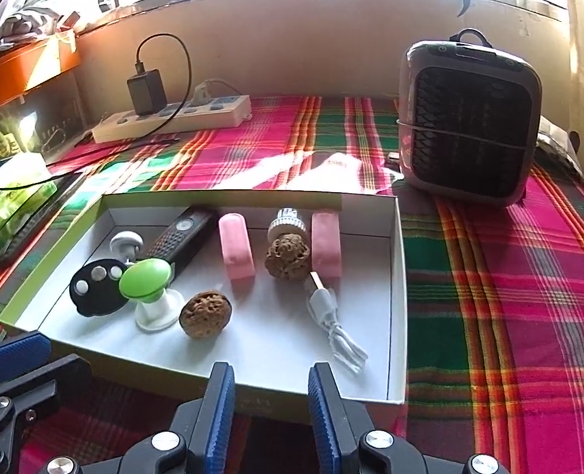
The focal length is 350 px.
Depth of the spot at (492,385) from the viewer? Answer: Approximately 15 centimetres.
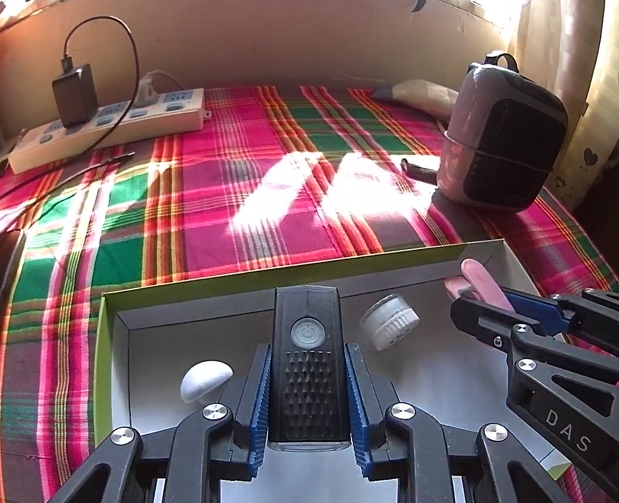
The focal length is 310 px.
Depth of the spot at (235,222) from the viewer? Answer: Approximately 21 centimetres.
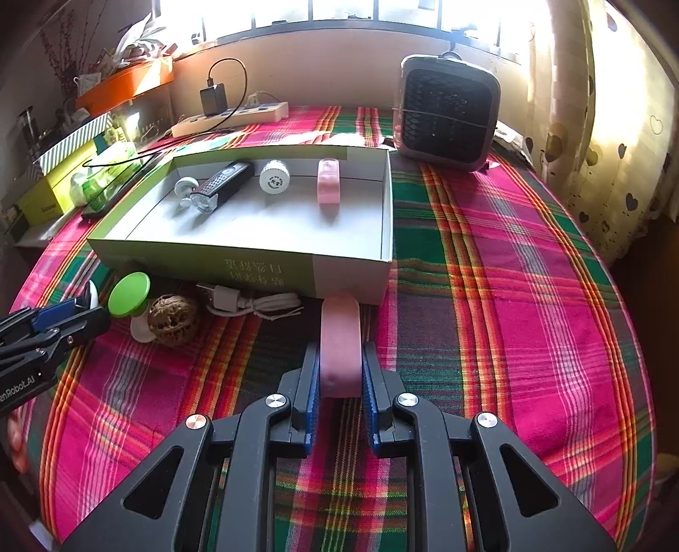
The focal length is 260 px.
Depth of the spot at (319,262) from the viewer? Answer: Approximately 12 centimetres.
